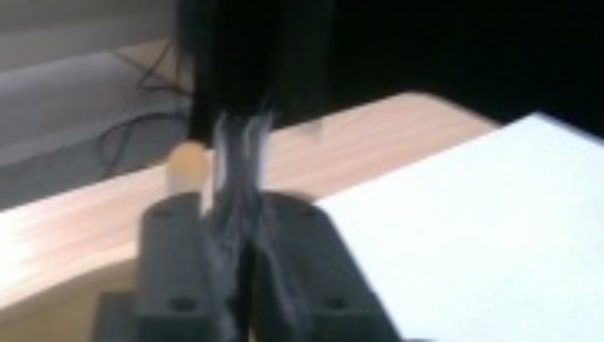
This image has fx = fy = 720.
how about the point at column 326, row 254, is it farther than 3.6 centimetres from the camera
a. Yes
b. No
a
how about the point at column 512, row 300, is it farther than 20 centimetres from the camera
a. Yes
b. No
a
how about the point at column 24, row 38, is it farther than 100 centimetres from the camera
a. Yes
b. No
a
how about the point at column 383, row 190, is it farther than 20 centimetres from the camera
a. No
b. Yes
b
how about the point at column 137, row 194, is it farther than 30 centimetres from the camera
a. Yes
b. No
a
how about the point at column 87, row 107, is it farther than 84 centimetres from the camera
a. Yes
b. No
a
